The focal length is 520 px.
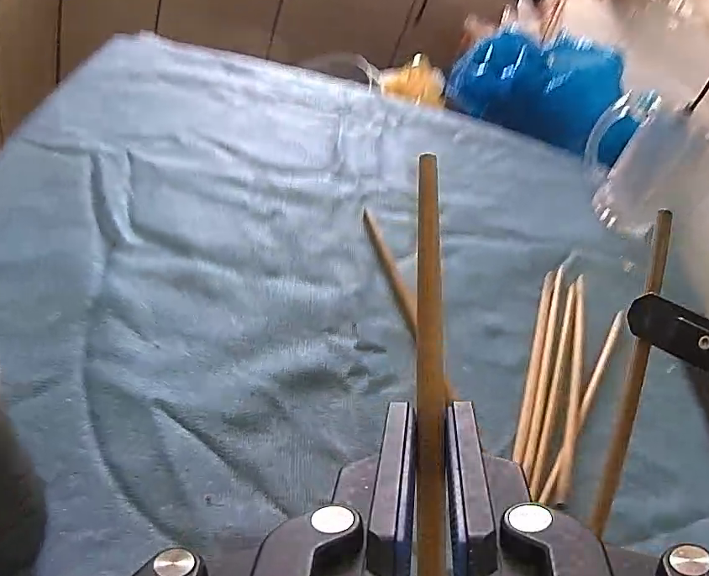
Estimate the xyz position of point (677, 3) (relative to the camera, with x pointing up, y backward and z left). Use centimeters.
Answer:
(52.5, -69.5, -56.6)

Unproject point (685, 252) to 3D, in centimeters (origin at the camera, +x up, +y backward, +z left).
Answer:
(5.4, -65.8, -49.4)

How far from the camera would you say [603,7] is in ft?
3.087

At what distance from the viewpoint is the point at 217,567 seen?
0.073 meters

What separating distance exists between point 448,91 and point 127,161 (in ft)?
2.229

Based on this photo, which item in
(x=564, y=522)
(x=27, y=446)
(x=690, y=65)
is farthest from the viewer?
(x=690, y=65)

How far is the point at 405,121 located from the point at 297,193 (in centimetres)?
20.4

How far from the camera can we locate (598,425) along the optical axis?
32.8 cm

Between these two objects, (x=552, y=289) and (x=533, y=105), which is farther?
(x=533, y=105)

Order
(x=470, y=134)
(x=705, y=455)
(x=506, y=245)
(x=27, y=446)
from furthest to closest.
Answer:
(x=470, y=134), (x=506, y=245), (x=705, y=455), (x=27, y=446)

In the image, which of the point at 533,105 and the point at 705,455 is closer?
the point at 705,455

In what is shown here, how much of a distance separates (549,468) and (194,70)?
502 millimetres

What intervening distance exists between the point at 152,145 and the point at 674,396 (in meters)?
0.487

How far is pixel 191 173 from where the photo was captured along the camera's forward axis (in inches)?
15.24

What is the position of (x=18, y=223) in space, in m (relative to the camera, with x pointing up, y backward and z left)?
(0.042, -0.300, 0.235)

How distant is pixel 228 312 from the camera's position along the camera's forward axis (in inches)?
12.18

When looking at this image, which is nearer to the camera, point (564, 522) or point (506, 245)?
point (564, 522)

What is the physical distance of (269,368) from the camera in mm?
291

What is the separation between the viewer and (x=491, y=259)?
16.62 inches

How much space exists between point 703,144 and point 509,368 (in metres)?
0.369

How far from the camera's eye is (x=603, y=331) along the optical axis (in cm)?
40.2

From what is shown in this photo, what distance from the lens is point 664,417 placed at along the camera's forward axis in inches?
13.81

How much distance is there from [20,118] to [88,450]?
152.1cm
